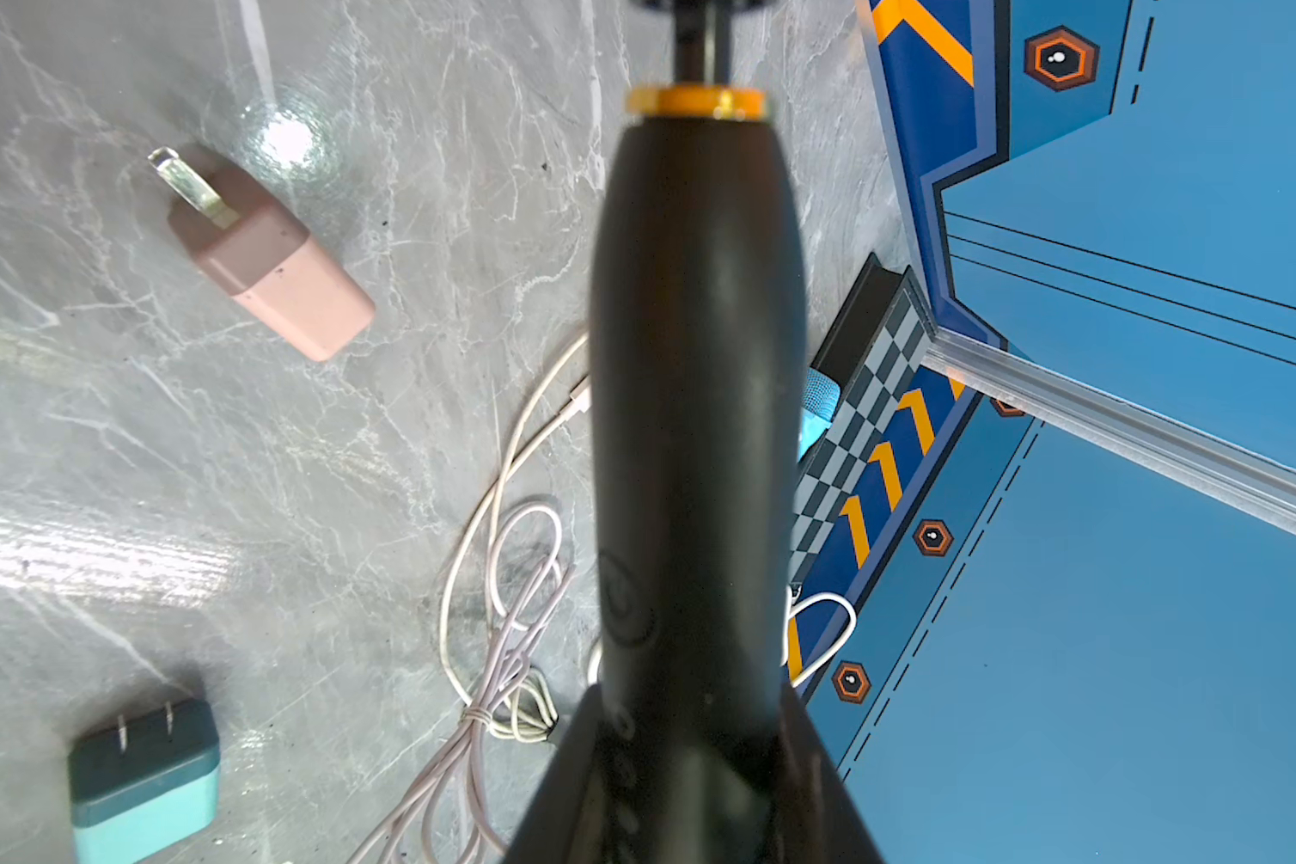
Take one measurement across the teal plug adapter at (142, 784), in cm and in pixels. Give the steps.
Physical size ≈ 5.2 cm
Edges: (121, 719), (164, 848)
Apparent size = √((164 − 121)² + (848 − 719)²) = 136 px
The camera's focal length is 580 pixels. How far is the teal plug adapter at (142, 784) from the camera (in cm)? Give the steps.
Depth = focal length × physical size ÷ apparent size = 580 × 5.2 ÷ 136 = 22.2 cm
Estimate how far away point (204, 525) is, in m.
0.218
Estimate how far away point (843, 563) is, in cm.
77.4
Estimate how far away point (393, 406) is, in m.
0.253
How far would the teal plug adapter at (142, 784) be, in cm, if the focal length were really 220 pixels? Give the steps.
Depth = focal length × physical size ÷ apparent size = 220 × 5.2 ÷ 136 = 8.4 cm
